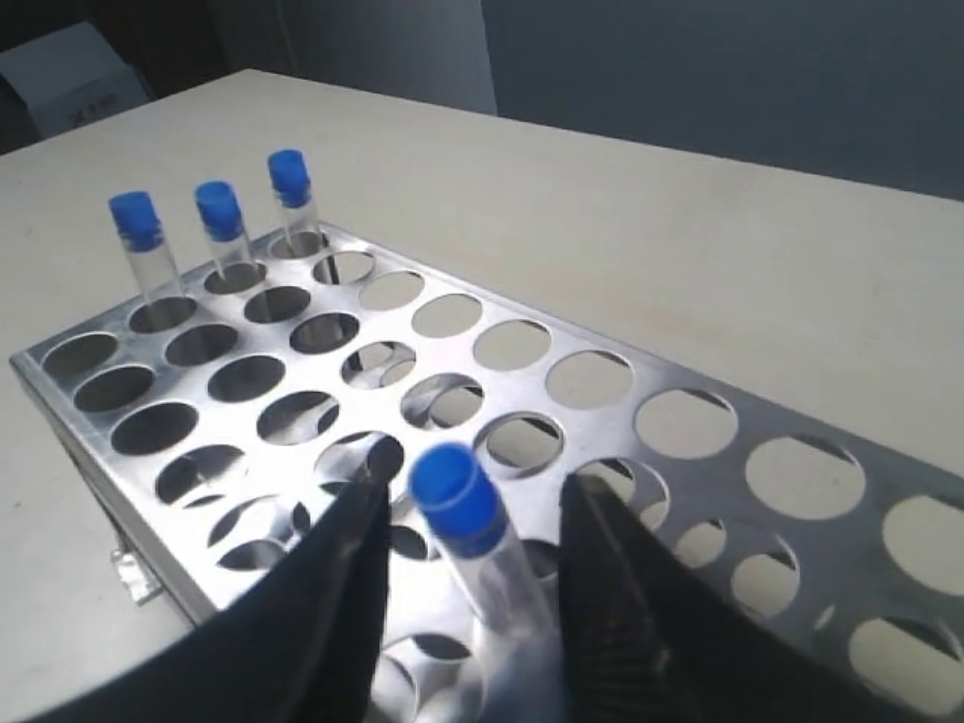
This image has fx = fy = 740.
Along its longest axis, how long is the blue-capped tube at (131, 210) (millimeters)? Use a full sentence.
Taking its longest dimension, the blue-capped tube at (131, 210) measures about 35 mm.
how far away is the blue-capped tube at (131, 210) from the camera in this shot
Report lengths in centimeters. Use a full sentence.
The blue-capped tube at (131, 210) has a depth from the camera of 22.1 cm.
